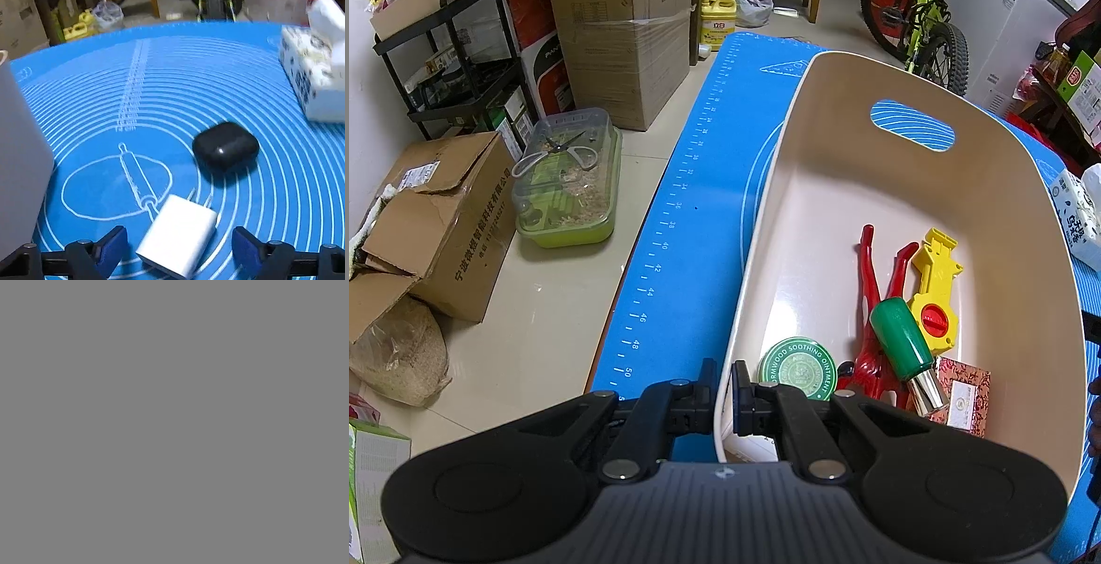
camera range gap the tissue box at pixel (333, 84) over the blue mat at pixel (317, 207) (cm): 2.7
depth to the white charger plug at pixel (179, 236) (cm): 14.0
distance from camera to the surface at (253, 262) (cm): 9.5
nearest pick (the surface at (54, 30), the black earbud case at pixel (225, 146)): black earbud case at pixel (225, 146)
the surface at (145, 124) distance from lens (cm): 24.4
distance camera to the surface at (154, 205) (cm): 18.1
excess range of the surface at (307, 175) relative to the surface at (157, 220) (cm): 3.4
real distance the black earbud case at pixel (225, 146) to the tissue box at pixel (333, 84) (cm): 12.1
